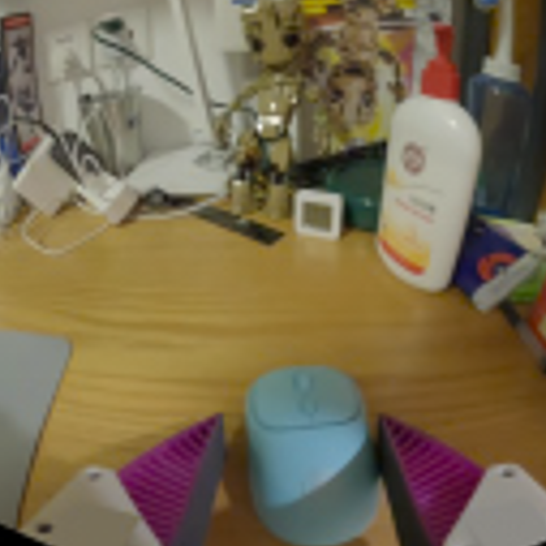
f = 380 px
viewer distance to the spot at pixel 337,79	40 cm.
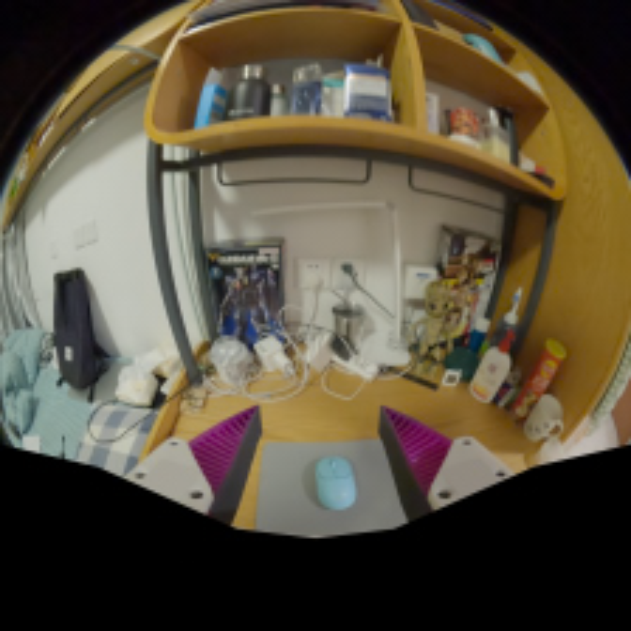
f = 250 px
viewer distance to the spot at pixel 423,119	24 cm.
